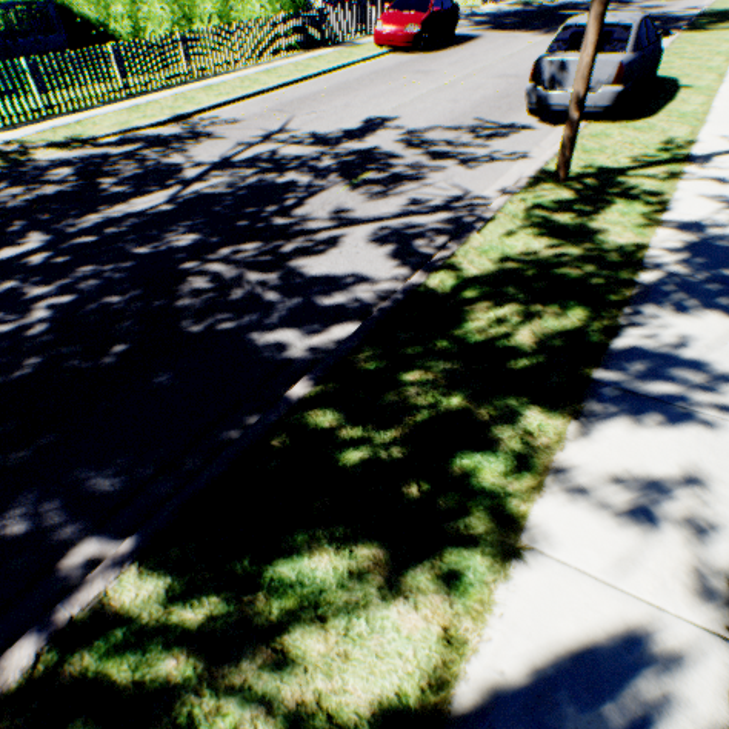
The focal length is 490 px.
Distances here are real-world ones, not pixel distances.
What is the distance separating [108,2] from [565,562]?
99.5ft

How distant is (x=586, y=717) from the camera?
2173 mm

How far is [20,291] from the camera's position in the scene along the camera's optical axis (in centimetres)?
585

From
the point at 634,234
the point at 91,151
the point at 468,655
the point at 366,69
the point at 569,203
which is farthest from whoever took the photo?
the point at 366,69

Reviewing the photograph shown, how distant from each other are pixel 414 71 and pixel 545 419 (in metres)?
15.8

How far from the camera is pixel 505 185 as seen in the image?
810 centimetres

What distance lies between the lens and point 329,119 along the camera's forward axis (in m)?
11.9

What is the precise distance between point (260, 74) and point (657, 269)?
1526 centimetres

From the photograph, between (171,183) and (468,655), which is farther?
(171,183)

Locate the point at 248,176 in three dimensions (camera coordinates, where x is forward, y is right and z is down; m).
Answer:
(8.89, -2.04, -3.25)

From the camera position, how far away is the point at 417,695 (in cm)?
225

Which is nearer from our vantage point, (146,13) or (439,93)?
(439,93)

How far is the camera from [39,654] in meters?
2.43

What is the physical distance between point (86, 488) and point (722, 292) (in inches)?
238

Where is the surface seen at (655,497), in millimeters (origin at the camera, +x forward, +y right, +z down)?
(3153, 1870, 866)

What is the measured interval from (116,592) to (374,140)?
973 cm

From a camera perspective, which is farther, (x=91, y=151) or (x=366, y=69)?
(x=366, y=69)

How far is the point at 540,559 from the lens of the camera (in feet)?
9.26

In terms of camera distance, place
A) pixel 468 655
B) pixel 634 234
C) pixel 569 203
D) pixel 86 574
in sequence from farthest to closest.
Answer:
pixel 569 203 → pixel 634 234 → pixel 86 574 → pixel 468 655

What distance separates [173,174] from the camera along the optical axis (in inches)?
359

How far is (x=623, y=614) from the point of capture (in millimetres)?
2554

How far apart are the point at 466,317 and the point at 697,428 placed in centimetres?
212

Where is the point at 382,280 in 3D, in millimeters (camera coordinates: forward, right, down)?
(5790, 195, -939)
